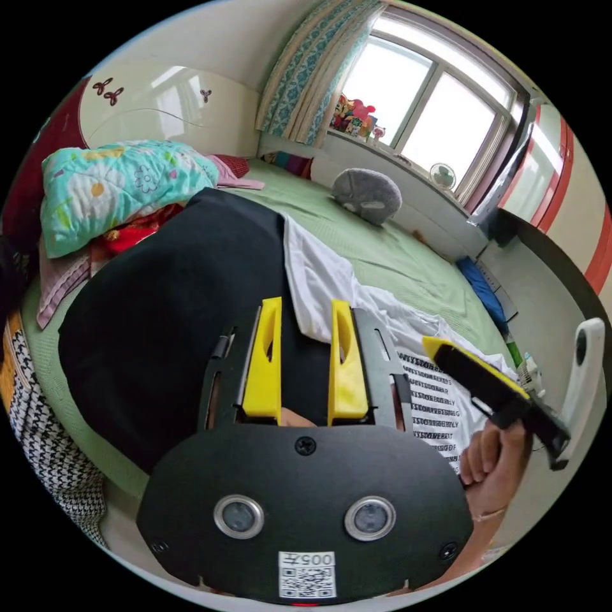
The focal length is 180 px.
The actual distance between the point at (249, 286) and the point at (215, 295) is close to 4.7 cm.
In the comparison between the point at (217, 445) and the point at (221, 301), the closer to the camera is the point at (217, 445).
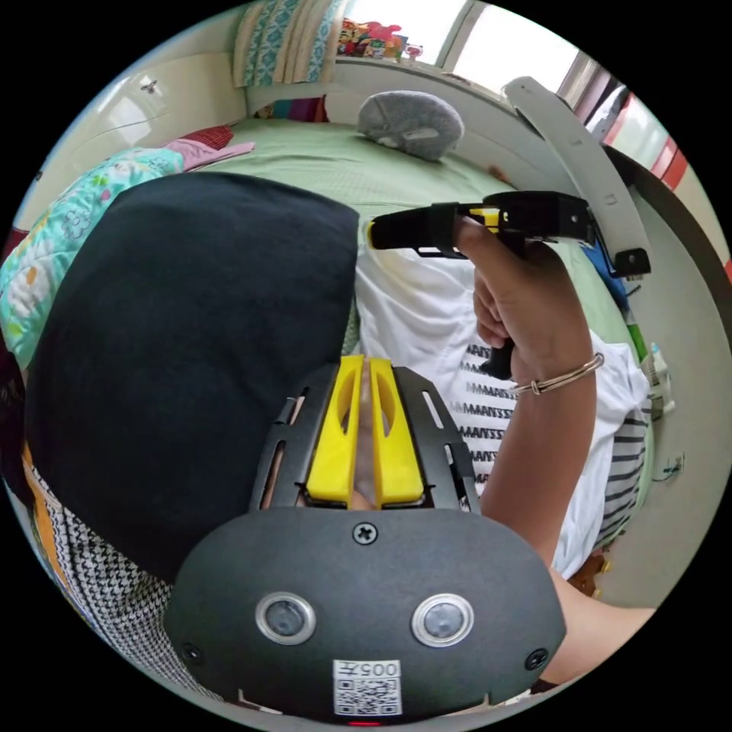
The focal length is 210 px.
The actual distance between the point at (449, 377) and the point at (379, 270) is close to 17.5 cm.
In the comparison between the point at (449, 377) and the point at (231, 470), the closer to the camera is the point at (231, 470).
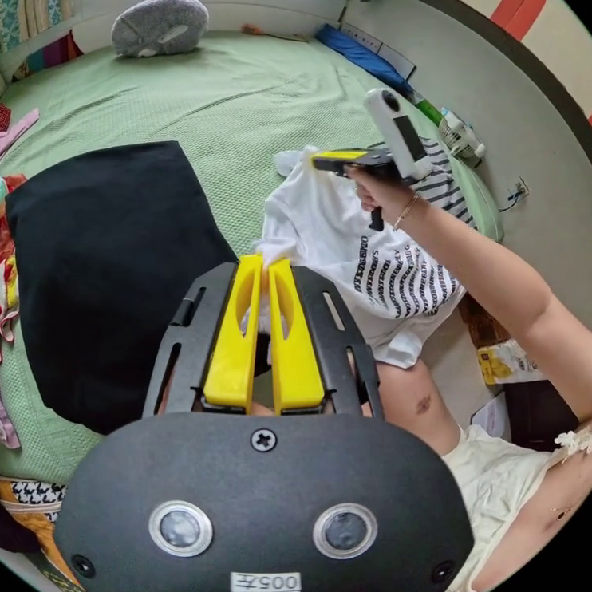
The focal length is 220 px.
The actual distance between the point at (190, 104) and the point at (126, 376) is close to 78.3 cm.
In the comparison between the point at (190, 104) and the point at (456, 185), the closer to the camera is the point at (190, 104).
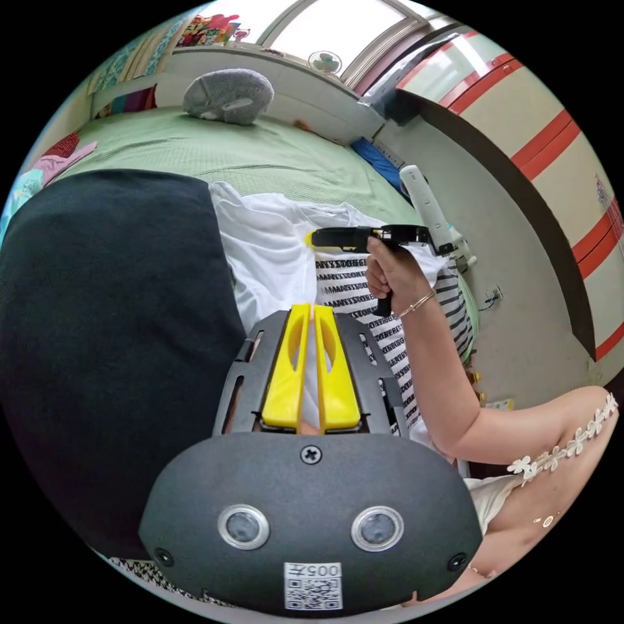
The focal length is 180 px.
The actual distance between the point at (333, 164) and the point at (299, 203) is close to 68.9 cm.
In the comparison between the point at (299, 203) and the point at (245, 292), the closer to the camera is the point at (245, 292).
